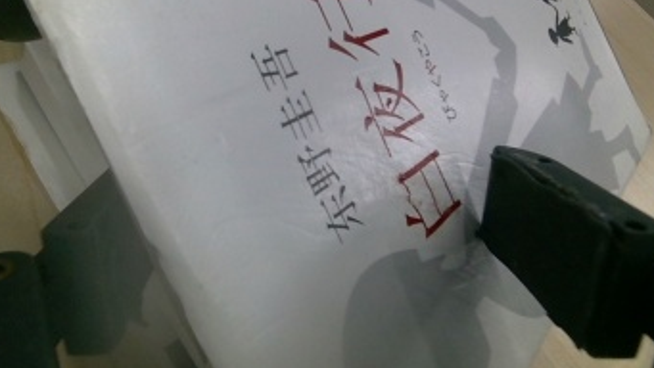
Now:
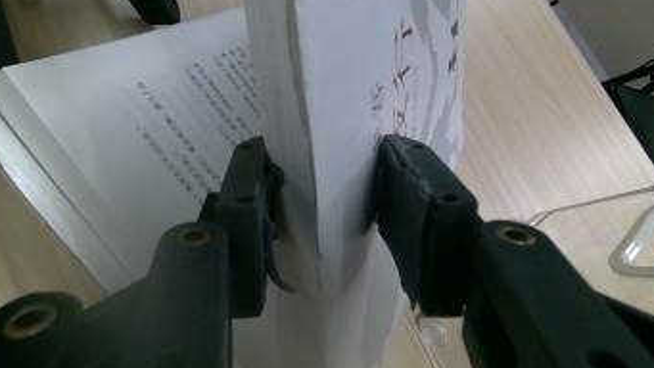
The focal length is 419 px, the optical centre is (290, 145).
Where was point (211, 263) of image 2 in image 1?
on the gripper
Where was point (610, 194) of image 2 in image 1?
out of view
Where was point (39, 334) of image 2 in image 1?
on the gripper
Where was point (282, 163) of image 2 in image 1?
moved
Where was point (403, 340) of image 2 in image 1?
out of view
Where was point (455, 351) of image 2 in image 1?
out of view
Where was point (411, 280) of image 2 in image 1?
on the gripper
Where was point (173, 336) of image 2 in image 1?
on the gripper
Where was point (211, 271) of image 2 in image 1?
on the gripper
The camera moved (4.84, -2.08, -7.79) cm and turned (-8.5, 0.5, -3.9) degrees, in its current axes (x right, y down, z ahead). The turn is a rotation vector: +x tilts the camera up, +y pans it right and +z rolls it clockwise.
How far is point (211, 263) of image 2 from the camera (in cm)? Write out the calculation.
Same point in image 1: it moves with the camera, so can't triangulate
Depth ~ 6.1 cm
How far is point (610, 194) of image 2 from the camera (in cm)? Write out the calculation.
Same point in image 1: out of view, so can't triangulate
Depth ~ 37.0 cm
